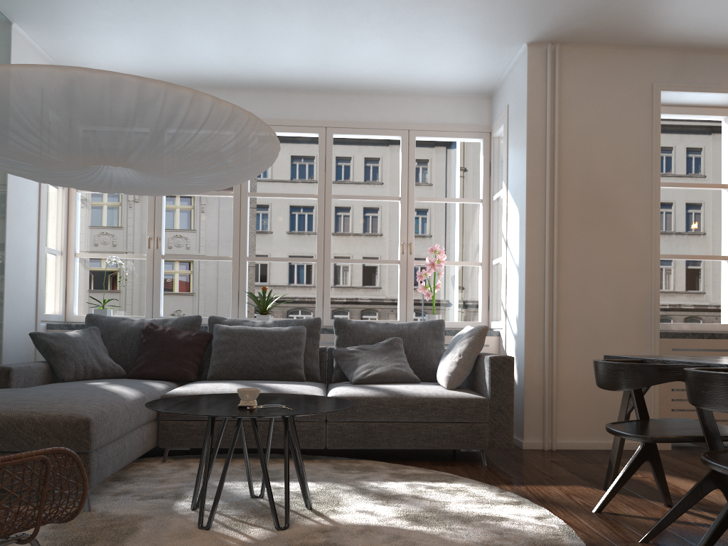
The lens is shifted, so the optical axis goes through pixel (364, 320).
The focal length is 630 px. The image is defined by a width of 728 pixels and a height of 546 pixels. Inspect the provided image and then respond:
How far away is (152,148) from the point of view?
243 cm

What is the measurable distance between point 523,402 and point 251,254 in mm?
57456

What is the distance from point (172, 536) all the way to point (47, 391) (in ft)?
4.59

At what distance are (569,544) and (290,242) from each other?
59518mm

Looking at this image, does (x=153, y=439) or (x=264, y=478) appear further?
(x=153, y=439)

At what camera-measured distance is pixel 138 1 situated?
3870mm

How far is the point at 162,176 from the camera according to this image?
9.13ft

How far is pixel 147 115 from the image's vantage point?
2257 millimetres

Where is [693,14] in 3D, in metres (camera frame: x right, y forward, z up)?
(2.05, 3.92, 1.91)

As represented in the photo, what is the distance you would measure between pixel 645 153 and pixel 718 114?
810 mm

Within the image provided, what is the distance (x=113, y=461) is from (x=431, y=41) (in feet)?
11.0

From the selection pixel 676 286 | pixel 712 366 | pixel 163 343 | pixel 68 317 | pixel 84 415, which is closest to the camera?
pixel 712 366

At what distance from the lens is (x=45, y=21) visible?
414cm

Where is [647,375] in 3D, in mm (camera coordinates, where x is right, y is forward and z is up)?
(1071, 2376, -210)

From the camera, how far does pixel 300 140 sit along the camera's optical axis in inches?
2379

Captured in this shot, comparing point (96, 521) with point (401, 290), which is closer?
point (96, 521)

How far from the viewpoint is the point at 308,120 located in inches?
204

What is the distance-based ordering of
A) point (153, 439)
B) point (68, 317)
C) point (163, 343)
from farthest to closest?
point (68, 317), point (163, 343), point (153, 439)

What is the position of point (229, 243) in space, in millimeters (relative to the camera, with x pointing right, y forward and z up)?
(-12932, 60347, 7371)

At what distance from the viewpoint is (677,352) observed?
14.2 feet

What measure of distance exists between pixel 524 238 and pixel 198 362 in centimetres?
239

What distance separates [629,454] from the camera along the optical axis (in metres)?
4.13

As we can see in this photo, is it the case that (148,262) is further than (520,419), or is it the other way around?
(148,262)
